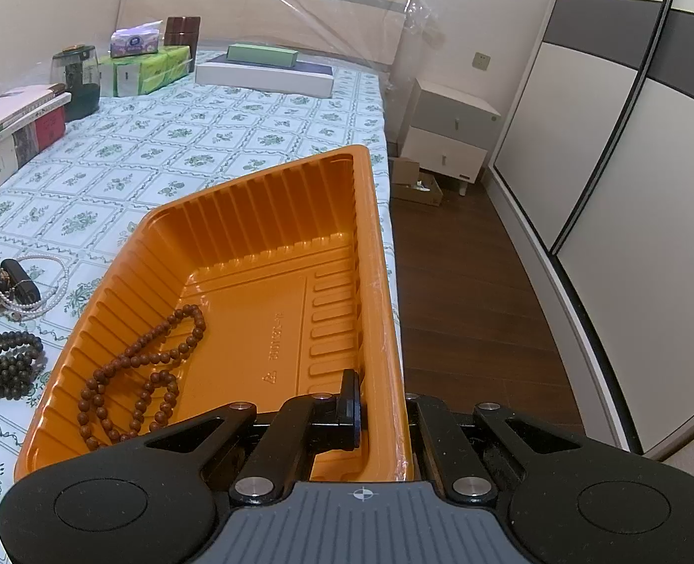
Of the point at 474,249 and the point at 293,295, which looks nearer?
the point at 293,295

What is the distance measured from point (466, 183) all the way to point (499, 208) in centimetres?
20.5

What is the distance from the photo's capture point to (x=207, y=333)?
235 millimetres

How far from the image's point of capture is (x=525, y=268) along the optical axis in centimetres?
140.0

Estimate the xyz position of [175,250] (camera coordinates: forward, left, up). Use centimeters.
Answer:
(27.7, 13.8, 2.5)

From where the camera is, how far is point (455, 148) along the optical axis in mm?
1606

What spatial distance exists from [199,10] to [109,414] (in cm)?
199.4

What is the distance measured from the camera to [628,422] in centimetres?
73.3

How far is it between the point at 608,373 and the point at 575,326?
0.665 ft

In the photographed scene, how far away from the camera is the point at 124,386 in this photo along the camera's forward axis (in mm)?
186

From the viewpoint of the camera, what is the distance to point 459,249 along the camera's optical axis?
140.6cm

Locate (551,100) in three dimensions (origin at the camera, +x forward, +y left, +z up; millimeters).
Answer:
(1343, -908, 824)

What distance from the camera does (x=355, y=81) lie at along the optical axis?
112.3 cm

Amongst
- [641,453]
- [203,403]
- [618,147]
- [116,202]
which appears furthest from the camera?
[618,147]

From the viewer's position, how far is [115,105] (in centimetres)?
62.9

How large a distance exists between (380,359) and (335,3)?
6.109ft

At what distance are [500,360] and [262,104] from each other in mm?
933

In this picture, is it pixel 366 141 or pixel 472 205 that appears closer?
pixel 366 141

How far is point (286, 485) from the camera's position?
0.06m

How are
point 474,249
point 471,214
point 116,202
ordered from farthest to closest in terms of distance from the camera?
point 471,214 > point 474,249 > point 116,202

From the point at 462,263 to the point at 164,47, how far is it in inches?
48.40

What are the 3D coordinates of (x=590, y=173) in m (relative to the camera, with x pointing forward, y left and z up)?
(1.071, -0.855, 0.390)
